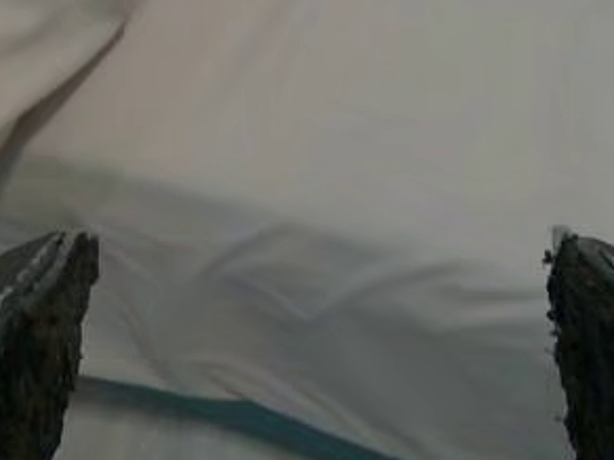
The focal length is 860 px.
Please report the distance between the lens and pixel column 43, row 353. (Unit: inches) Around 3.7 in.
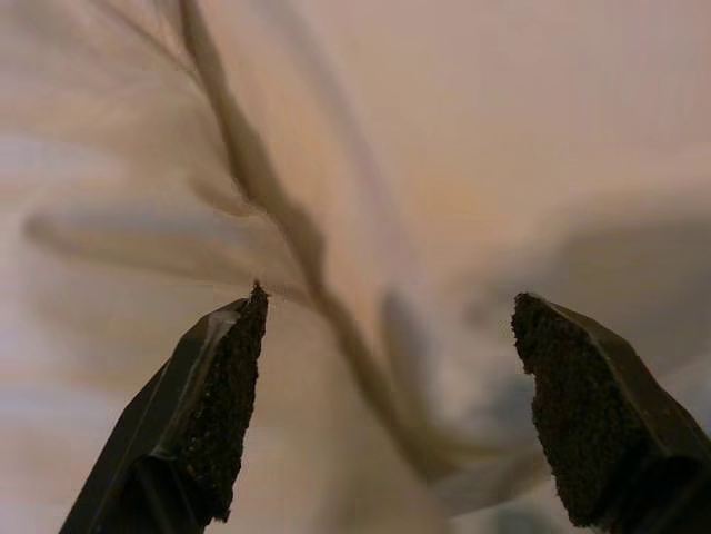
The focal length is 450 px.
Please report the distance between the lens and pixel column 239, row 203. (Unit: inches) Around 7.1 in.
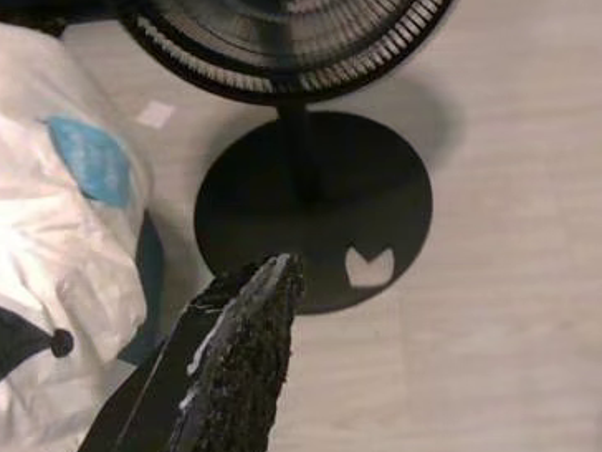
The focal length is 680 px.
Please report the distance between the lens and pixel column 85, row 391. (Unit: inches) Around 18.6 in.
